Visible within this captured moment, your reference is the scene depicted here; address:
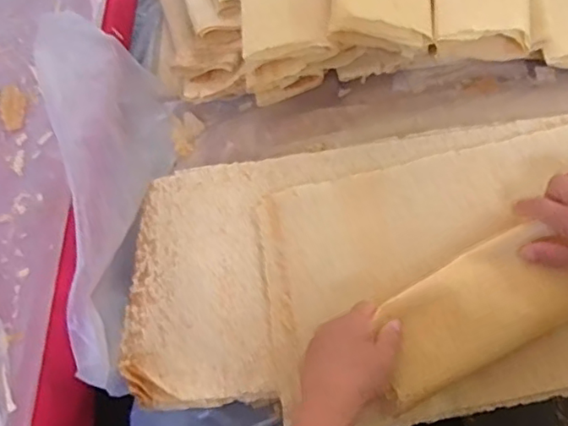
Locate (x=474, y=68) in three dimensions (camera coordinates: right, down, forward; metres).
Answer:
(0.240, -0.182, 0.710)

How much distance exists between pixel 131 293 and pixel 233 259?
0.117m

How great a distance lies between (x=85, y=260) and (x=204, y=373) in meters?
0.159

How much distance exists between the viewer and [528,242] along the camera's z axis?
540 mm

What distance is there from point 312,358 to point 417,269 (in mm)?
161

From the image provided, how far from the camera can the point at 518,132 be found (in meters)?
0.620

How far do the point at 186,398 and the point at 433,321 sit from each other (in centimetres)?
25.6

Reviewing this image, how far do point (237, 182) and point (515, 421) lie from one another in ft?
2.157

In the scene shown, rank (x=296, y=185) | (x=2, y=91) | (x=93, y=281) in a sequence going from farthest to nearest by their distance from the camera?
(x=2, y=91) → (x=296, y=185) → (x=93, y=281)

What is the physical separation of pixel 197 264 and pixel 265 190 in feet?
0.363

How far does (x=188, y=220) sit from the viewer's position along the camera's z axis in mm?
666

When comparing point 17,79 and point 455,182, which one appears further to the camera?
point 17,79

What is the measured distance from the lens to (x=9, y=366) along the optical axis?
1.840 feet

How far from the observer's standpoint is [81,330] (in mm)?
552

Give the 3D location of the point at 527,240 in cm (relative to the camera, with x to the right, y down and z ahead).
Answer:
(23.6, 2.7, 54.1)

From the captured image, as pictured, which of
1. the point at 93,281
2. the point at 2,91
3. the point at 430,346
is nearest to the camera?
the point at 430,346

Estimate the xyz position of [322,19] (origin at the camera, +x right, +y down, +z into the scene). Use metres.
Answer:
(0.046, -0.224, 0.671)

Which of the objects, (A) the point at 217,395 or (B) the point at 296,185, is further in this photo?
(B) the point at 296,185

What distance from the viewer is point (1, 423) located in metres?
0.532

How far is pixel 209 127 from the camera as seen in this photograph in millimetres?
803

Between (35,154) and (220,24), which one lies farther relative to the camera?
(220,24)

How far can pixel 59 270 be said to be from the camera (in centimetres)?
60.7

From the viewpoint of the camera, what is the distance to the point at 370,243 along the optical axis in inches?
23.97
